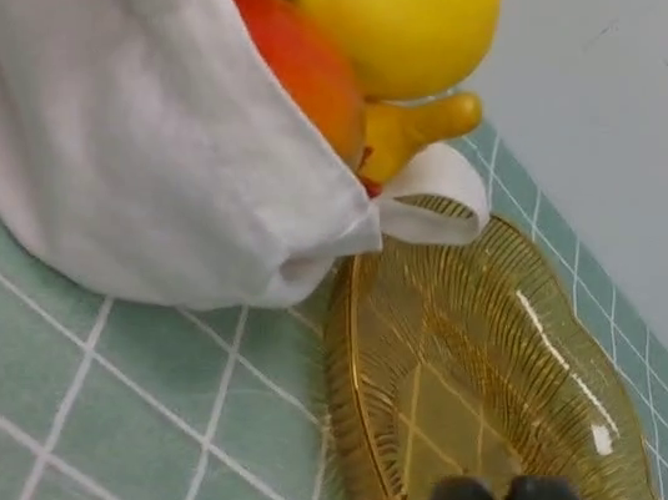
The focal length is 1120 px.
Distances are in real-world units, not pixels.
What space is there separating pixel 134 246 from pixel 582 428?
1.008 feet

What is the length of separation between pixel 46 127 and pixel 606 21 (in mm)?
415

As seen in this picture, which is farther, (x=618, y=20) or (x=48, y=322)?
(x=618, y=20)

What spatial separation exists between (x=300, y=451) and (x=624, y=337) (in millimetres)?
404

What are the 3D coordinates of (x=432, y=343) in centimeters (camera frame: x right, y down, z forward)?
(4.4, 4.2, 49.9)

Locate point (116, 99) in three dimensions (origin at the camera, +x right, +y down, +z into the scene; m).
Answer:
(-0.053, -0.037, 0.289)

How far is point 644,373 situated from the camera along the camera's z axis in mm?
739

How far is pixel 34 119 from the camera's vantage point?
1.003ft

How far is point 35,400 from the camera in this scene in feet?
1.020

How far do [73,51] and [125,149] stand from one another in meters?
0.026

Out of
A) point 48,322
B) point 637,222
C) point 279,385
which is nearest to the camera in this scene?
point 48,322

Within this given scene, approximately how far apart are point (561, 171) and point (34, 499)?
1.582 ft

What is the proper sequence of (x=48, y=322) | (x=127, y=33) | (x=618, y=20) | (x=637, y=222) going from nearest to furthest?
(x=127, y=33)
(x=48, y=322)
(x=618, y=20)
(x=637, y=222)

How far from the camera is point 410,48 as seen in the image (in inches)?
13.84

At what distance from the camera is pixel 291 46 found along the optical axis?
307mm

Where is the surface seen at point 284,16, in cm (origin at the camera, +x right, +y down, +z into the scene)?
(-1.3, -6.4, 31.4)

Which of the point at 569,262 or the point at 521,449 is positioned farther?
the point at 569,262

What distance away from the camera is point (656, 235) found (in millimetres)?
728

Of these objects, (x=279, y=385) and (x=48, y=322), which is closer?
(x=48, y=322)

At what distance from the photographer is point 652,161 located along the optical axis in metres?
0.691

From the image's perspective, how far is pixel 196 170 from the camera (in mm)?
288

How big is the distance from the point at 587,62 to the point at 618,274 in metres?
0.167

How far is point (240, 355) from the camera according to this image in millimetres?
389
